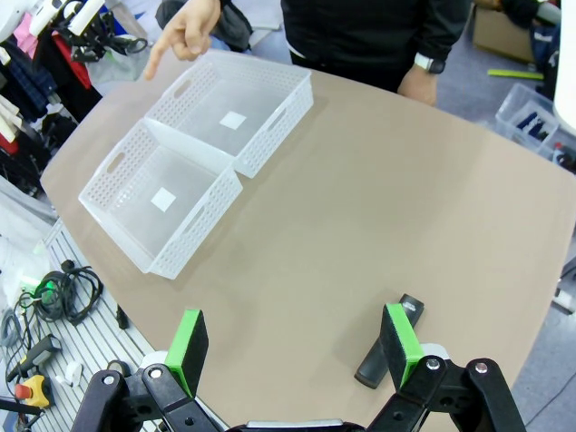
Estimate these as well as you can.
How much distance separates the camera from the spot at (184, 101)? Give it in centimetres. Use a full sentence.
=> From the viewpoint of this photo, the spot at (184, 101) is 67.5 cm away.
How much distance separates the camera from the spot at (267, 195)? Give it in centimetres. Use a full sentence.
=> From the viewpoint of this photo, the spot at (267, 195) is 53.4 cm away.
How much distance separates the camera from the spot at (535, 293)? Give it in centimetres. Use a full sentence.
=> From the viewpoint of this photo, the spot at (535, 293) is 34.4 cm away.
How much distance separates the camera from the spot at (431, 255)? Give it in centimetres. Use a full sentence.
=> From the viewpoint of this photo, the spot at (431, 255) is 41.5 cm away.
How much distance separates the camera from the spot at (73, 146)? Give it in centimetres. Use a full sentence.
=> From the viewpoint of this photo, the spot at (73, 146) is 81.6 cm away.
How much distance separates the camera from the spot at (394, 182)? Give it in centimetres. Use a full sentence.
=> From the viewpoint of this photo, the spot at (394, 182) is 48.0 cm away.
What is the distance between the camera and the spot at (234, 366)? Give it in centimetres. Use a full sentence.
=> Along the camera's viewing axis, the spot at (234, 366) is 41.9 cm out.
